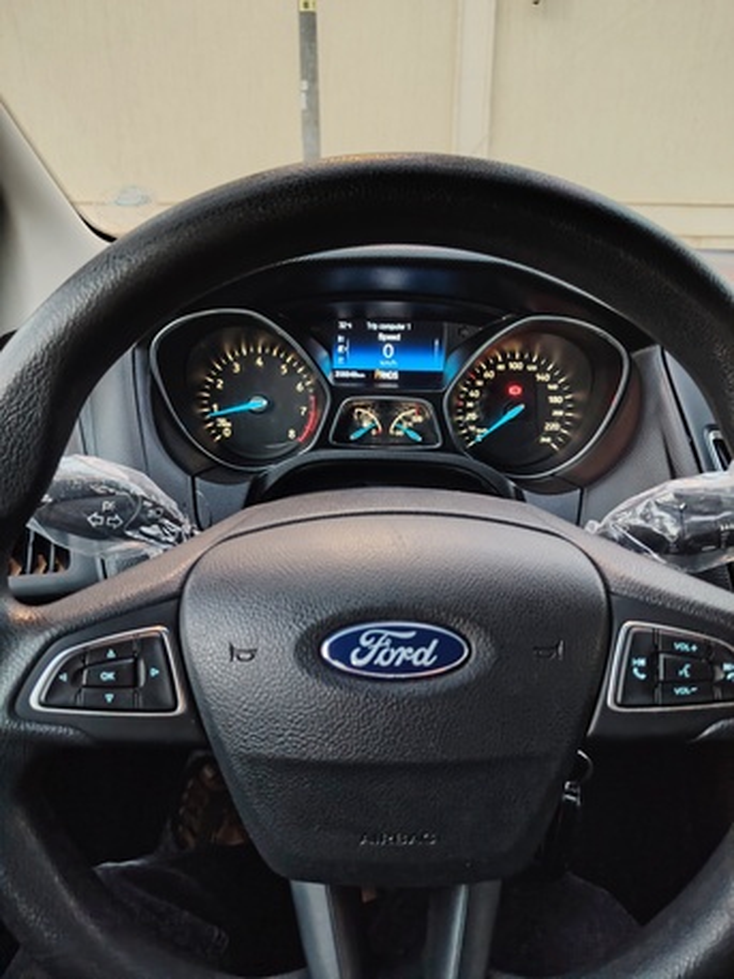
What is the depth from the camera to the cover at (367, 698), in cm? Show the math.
Opposite edges: (181, 650), (607, 650)
True size across the line of sight ≈ 17.4 cm
Size in the image = 607 - 181 = 426 px
Focal length ≈ 680 px
Depth = focal length × true size / size in the image = 680 × 17.4 / 426 = 27.8 cm
